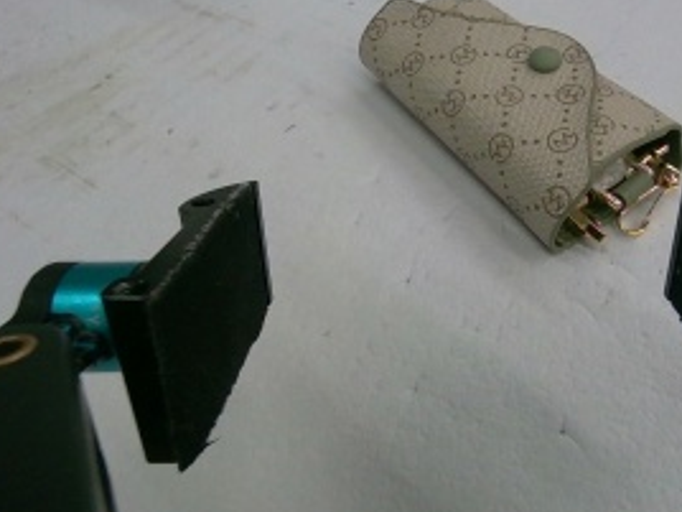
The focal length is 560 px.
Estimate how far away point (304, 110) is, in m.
0.208
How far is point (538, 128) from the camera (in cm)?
15.9
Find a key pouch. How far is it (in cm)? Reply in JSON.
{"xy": [522, 113], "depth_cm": 16.3}
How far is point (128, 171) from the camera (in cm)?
18.9
